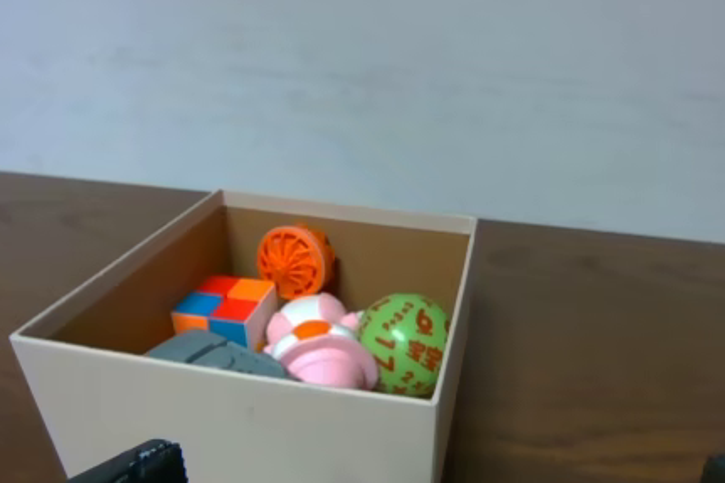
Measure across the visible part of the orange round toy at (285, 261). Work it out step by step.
Actual size ≈ 5.2 cm
Opposite edges: (258, 261), (333, 261)
Size in pixels = 333 - 258 = 75 px
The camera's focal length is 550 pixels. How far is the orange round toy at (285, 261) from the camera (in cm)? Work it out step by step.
Depth = focal length · actual size / size in pixels = 550 · 5.2 / 75 = 38.1 cm
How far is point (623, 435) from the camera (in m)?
0.340
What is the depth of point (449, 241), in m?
0.372
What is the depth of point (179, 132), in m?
0.597
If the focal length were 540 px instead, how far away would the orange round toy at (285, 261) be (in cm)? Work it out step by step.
Depth = focal length · actual size / size in pixels = 540 · 5.2 / 75 = 37.4 cm
